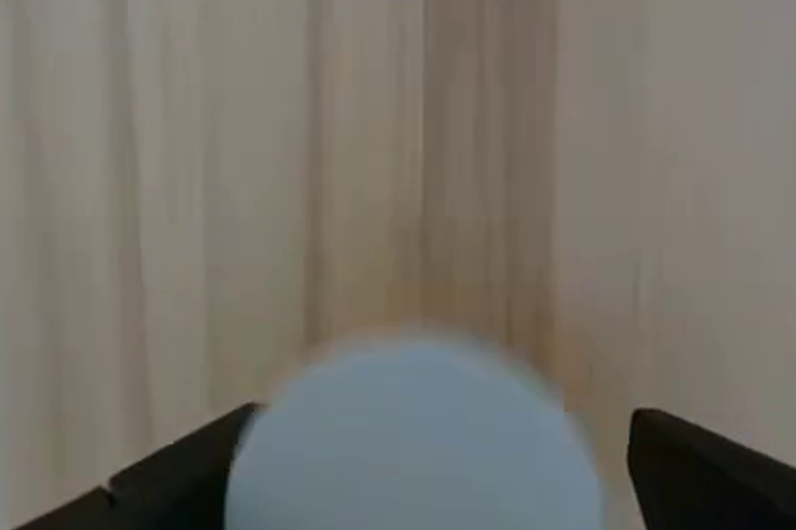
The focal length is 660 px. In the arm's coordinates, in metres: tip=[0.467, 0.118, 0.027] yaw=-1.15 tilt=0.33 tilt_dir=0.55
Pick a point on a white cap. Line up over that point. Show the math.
White cap: pixel (412, 506)
Spot straight below the gripper: (466, 443)
Gap right in the image ≈ -0.008 m
Gap up in the image ≈ 0.000 m
Image right, in the arm's axes = (cos(yaw), sin(yaw)) = (cos(-1.15), sin(-1.15)) = (0.408, -0.913)
Image up, in the arm's axes = (-sin(yaw), cos(yaw)) = (0.913, 0.408)
Move = gap right × image right + gap up × image up = -0.008 × (0.408, -0.913) + 0.000 × (0.913, 0.408) = (-0.003, 0.007) m
Target = tip + move = (0.467, 0.118) + (-0.003, 0.007) = (0.464, 0.125) m
Distance to move = √((-0.003)² + 0.007²) = 0.008 m
Lined up before moving (within 0.02 m)? 0.008 < 0.02, so yes
